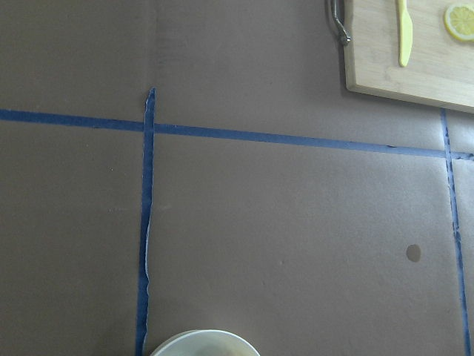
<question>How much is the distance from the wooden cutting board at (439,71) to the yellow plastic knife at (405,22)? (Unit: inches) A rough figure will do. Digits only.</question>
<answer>3</answer>
